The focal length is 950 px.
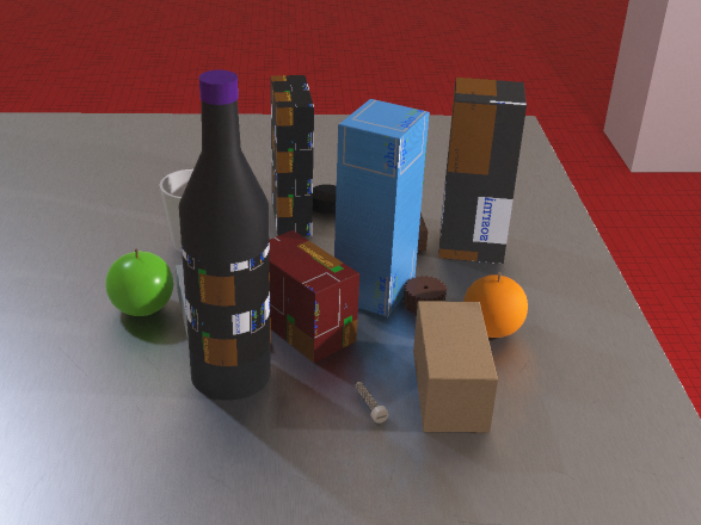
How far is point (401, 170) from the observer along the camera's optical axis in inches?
35.73

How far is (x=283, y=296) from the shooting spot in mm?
925

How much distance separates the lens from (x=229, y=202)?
0.772m

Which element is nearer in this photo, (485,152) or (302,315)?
(302,315)

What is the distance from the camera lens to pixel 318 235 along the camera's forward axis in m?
1.126

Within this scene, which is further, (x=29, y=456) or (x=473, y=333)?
(x=473, y=333)

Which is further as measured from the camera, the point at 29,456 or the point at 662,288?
the point at 662,288

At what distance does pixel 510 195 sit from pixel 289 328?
292 mm

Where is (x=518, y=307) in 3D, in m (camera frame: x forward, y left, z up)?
(0.938, -0.167, -0.044)

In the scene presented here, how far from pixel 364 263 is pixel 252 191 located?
218 millimetres

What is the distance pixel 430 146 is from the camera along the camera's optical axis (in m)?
1.341

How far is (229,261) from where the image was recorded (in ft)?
2.602

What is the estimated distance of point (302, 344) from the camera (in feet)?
3.044

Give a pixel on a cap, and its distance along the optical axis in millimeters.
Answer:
(324, 198), 1165 millimeters

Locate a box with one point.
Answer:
(380, 198)

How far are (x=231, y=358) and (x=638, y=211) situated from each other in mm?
1937

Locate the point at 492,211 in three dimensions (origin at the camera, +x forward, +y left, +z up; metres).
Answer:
(1.052, -0.158, 0.056)

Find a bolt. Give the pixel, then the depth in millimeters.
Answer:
(375, 408), 851 millimeters

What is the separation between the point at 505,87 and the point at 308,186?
9.75 inches

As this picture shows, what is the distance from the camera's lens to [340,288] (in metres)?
0.901
